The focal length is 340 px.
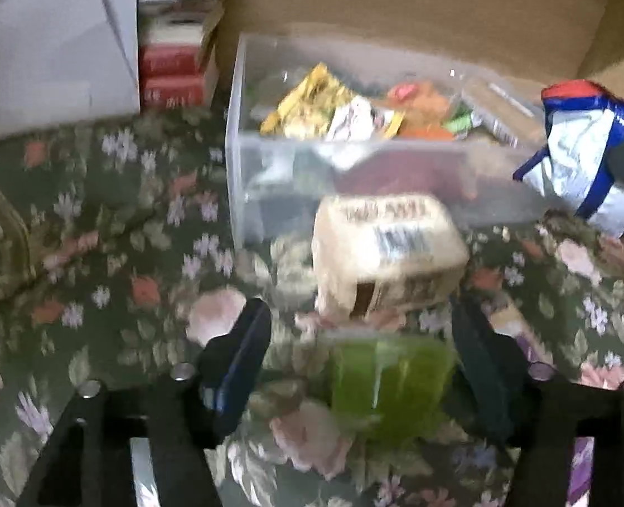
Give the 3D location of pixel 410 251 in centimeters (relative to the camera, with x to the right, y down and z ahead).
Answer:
(4.8, -0.1, 16.4)

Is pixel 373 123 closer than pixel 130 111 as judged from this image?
Yes

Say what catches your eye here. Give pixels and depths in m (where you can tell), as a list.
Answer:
- green packet (391, 380)
- beige snack pack (391, 247): 0.165 m
- floral cloth (101, 247): 0.183 m
- clear plastic bin (251, 135)

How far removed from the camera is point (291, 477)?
11.5 centimetres

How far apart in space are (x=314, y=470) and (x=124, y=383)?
88 millimetres

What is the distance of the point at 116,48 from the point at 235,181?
0.567ft

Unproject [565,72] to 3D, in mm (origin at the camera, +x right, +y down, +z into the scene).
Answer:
(374, -266, 354)

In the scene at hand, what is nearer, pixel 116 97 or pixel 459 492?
pixel 459 492

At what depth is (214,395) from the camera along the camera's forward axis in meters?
0.07

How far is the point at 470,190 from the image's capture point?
0.651 ft

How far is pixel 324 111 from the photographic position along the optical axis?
0.21 m

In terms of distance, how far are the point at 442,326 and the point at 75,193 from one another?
0.836 feet

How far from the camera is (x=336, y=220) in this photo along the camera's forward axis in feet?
0.56

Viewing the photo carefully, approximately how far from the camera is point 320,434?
130 mm

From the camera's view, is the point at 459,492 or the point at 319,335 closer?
the point at 459,492

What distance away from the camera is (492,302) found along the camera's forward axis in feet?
0.61

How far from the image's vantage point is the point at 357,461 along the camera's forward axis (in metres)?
0.12

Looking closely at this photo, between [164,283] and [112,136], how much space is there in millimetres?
116
